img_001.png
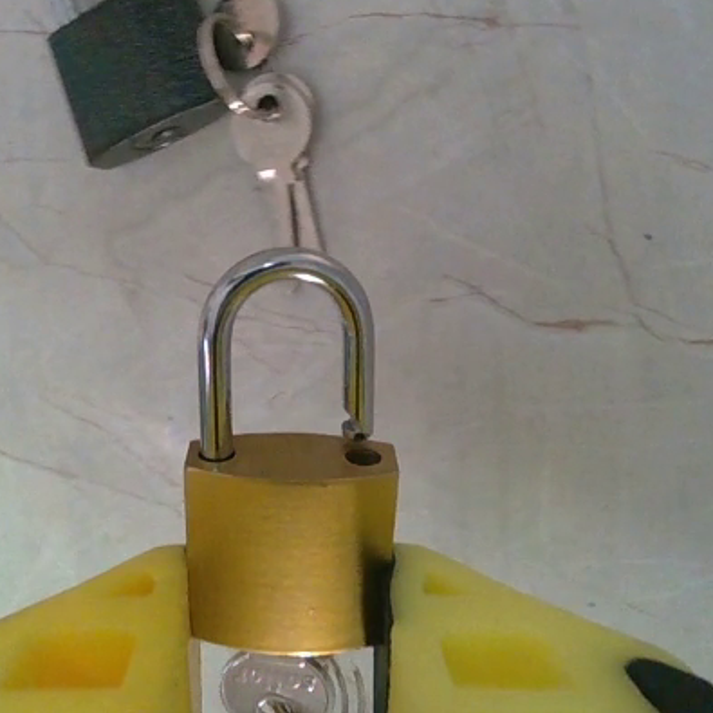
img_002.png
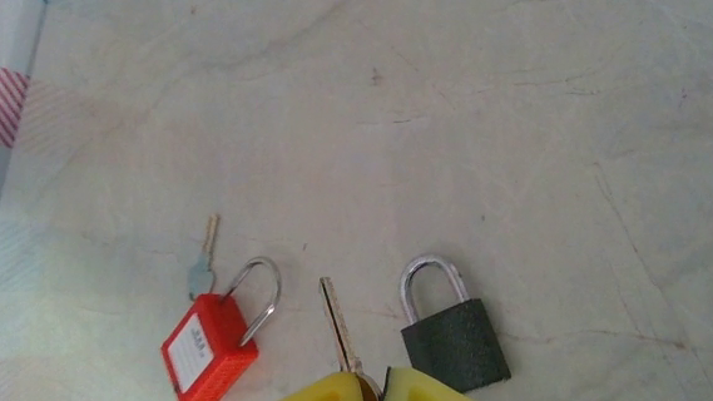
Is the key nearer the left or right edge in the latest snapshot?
left
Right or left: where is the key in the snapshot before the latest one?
left
